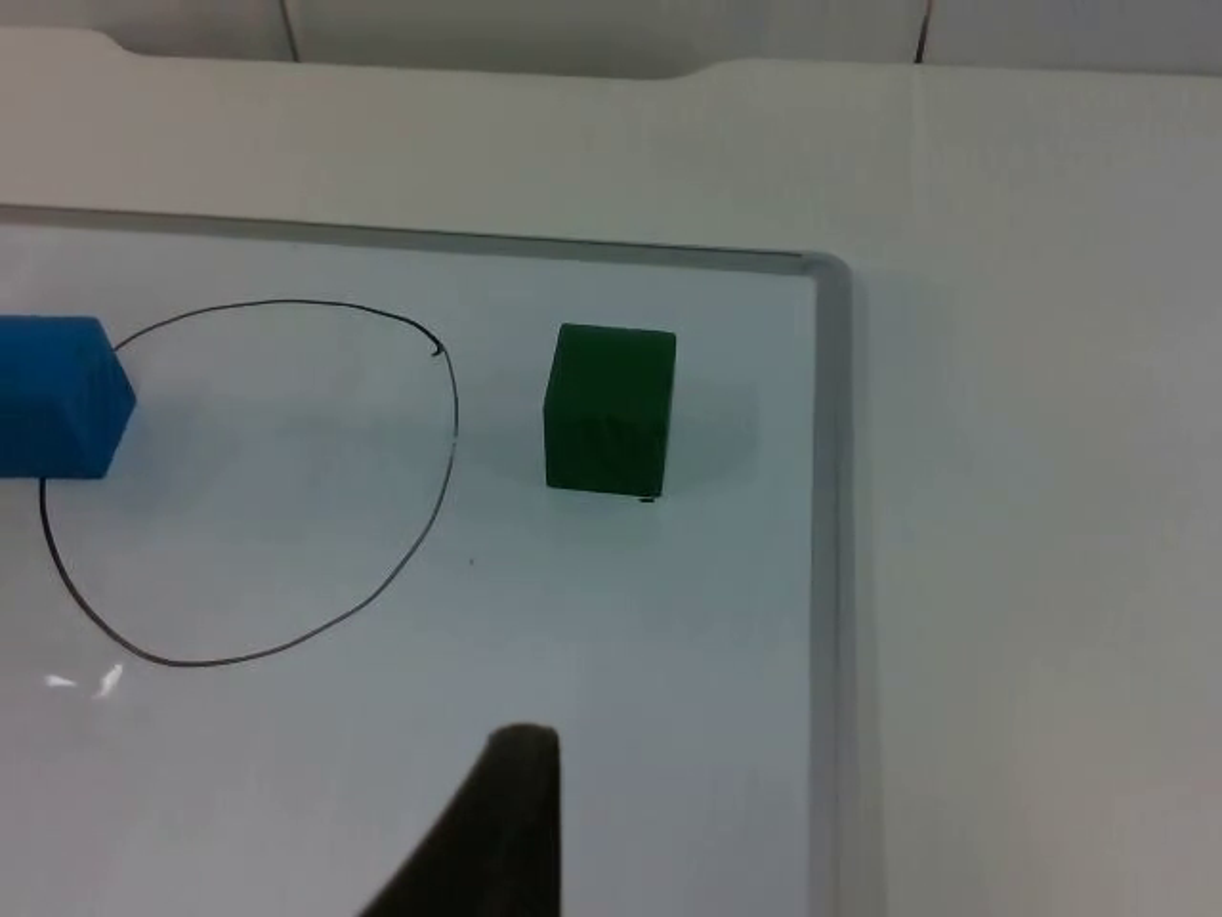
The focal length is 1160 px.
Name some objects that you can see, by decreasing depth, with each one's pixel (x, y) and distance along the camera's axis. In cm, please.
- whiteboard: [272, 465], 50.0 cm
- blue cube: [67, 400], 46.4 cm
- green cube: [610, 390], 45.5 cm

